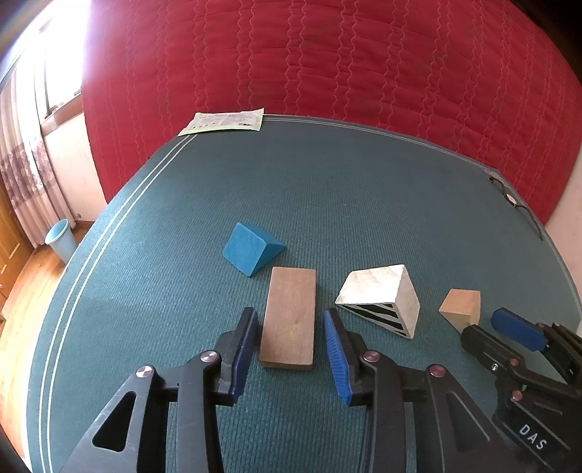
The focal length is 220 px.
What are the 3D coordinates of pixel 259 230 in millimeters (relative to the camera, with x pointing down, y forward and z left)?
(-19, 162, 24)

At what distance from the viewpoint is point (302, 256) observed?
0.163m

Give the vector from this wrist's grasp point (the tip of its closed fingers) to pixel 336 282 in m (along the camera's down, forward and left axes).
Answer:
(-0.016, 0.019, -0.030)

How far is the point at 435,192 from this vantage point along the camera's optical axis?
0.243m

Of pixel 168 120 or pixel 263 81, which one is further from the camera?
pixel 168 120

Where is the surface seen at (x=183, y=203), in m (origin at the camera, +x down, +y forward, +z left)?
(-0.050, 0.195, 0.106)

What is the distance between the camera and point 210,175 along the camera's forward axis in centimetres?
22.9

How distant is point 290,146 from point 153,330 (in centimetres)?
27.4

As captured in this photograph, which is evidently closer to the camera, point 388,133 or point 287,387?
point 287,387

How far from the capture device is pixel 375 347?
0.121 m

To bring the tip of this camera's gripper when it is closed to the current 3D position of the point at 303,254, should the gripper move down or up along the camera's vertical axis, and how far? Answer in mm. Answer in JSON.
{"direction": "up", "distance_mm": 35}

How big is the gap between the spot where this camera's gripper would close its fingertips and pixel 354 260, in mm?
65

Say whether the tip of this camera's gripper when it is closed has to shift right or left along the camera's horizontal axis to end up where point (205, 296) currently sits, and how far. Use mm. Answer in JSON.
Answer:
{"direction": "left", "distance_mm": 56}

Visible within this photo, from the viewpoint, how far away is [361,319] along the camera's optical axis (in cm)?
13.3

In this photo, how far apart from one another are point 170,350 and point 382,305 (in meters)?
0.125

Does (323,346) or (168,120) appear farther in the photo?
(168,120)

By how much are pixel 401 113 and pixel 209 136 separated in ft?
1.276

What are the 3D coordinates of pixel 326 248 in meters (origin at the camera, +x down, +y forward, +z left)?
(-0.005, 0.169, -0.026)

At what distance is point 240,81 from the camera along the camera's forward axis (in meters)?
0.349

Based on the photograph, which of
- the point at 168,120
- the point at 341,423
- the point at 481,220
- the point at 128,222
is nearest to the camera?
the point at 341,423

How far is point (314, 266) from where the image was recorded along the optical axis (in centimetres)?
15.8

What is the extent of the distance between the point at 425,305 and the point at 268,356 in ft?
0.379

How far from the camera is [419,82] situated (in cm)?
30.9

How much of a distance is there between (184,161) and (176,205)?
0.101 m

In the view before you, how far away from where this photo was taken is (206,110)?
1.287 ft

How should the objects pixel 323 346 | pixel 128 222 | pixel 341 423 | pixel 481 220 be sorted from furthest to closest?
pixel 481 220
pixel 128 222
pixel 323 346
pixel 341 423

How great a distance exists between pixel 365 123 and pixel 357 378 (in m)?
0.483
